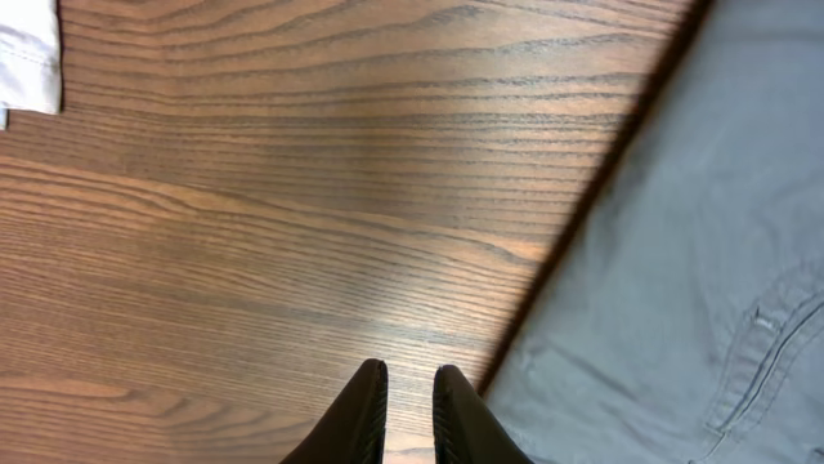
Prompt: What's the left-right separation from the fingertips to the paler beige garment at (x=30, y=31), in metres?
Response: left: 0.198 m

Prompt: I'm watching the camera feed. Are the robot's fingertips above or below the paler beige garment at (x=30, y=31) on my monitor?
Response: below

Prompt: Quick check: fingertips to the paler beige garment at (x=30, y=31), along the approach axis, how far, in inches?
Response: 6.6 in

